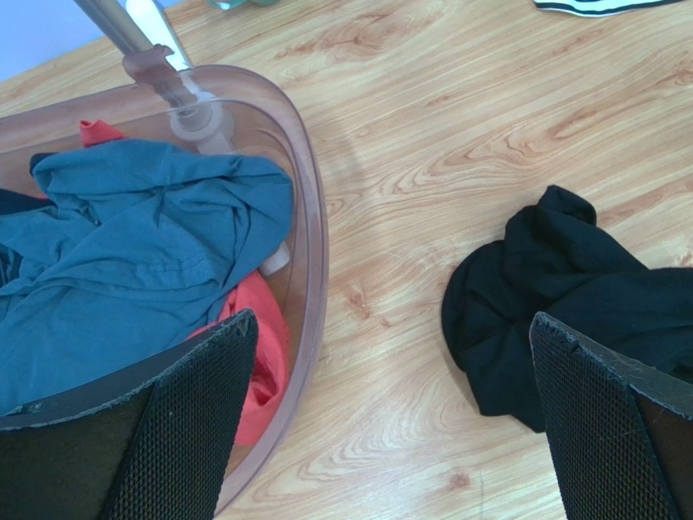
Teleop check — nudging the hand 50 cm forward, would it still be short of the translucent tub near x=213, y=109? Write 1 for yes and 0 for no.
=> 0
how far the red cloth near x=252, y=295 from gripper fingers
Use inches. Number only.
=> 9.8
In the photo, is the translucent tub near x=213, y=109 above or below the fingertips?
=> above
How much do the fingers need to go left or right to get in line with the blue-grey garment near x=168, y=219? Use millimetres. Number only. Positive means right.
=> -195
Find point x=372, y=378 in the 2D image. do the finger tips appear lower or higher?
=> higher
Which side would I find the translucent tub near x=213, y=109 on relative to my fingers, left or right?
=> left
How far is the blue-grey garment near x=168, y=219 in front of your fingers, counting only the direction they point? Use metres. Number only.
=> 0.203
